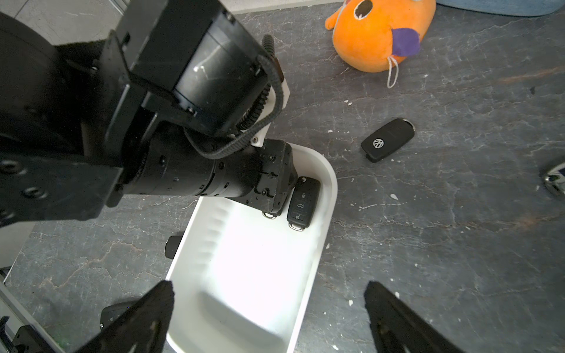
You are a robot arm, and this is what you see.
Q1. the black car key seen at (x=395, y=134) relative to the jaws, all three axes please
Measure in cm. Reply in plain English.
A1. 16.0 cm to the right, 1.9 cm up and 19.4 cm forward to reach the black car key seen at (x=395, y=134).

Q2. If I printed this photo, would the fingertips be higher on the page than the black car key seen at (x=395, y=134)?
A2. No.

